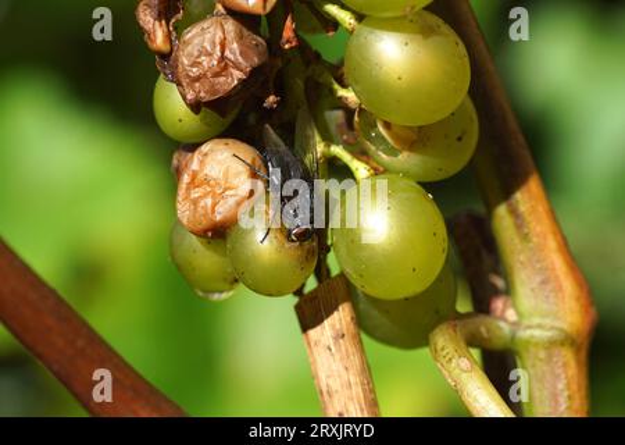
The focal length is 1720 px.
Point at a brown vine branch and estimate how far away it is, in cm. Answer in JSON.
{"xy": [486, 292], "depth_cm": 20.1}
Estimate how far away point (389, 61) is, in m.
0.17
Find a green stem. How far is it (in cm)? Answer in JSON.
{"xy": [467, 363], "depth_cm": 18.0}
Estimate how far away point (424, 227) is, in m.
0.18
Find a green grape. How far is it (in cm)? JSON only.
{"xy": [407, 68], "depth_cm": 17.4}
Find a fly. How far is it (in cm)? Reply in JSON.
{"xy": [282, 177], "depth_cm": 17.6}
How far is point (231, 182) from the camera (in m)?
0.18
